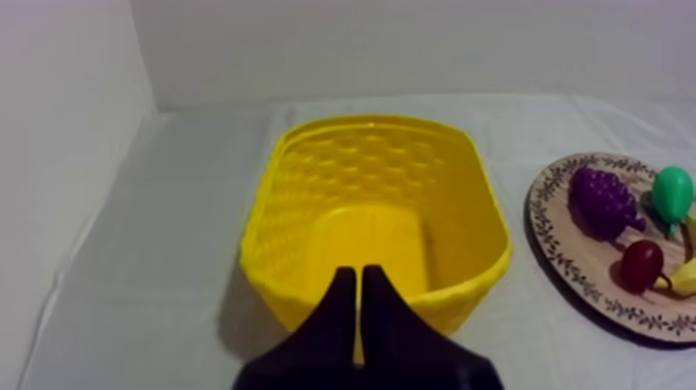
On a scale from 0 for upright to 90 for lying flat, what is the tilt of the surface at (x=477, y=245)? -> ~12°
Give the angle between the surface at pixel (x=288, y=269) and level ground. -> ~75°
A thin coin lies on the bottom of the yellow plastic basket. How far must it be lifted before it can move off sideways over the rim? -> ~4.4 inches
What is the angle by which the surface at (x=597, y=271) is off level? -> ~12°
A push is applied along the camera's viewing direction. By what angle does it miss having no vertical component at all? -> ~41°
